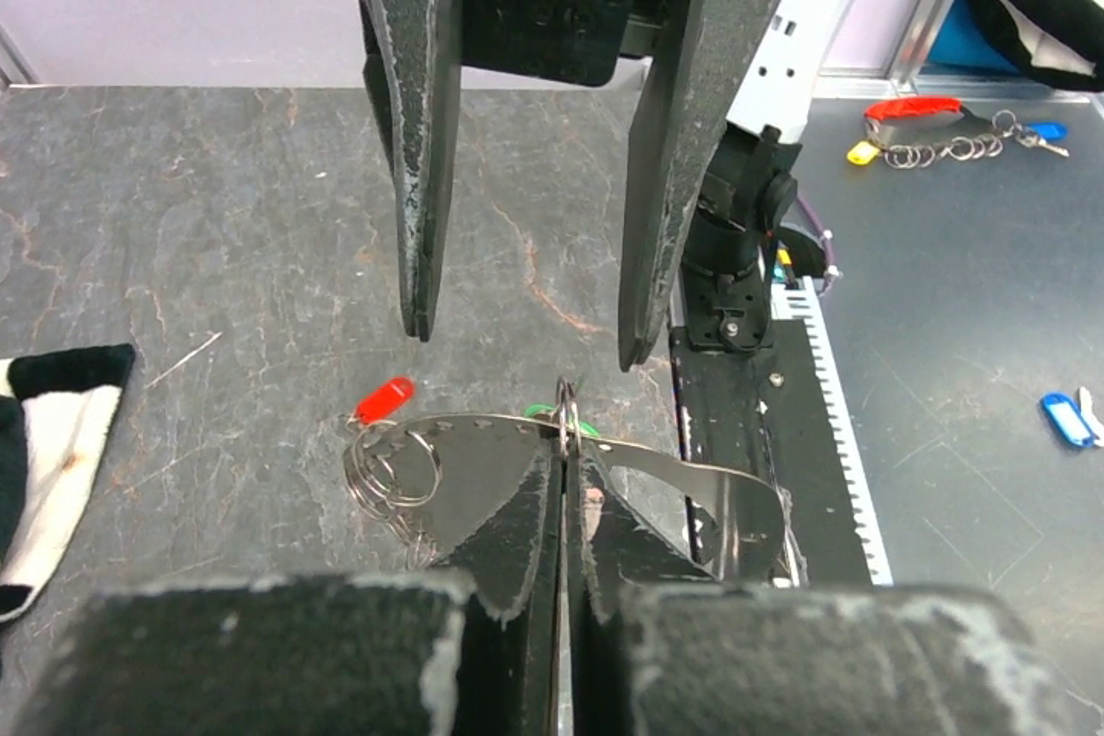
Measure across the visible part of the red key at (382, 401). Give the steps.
True size ≈ 4.7 cm
Edges: (359, 419), (409, 382)
Size in the image = √((409 − 359)² + (419 − 382)²) = 62 px
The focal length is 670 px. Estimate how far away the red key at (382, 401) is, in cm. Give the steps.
Distance = focal length × true size / size in the image = 670 × 4.7 / 62 = 50.8 cm
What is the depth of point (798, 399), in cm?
51.1
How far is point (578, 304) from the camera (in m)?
0.564
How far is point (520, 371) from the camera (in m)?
0.525
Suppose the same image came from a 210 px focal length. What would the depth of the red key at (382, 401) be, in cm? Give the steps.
Distance = focal length × true size / size in the image = 210 × 4.7 / 62 = 15.9 cm
